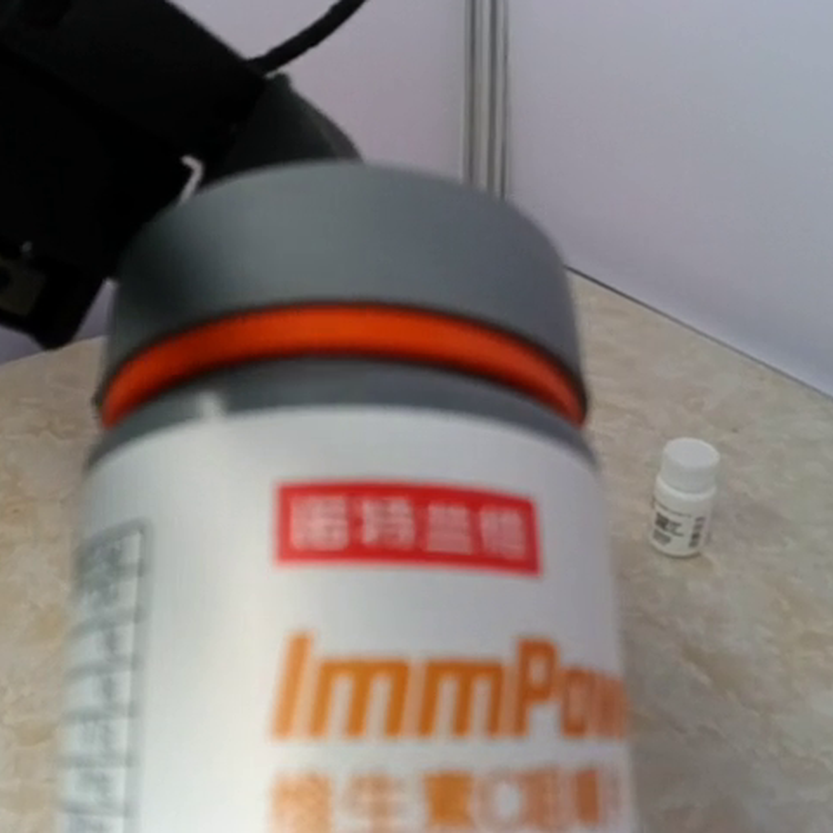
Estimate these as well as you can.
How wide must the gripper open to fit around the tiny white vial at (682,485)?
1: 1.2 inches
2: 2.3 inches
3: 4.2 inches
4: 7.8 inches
1: 1.2 inches
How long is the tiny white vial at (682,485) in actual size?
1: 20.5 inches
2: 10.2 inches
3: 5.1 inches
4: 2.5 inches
4: 2.5 inches
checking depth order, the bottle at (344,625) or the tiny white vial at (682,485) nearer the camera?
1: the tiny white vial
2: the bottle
2: the bottle
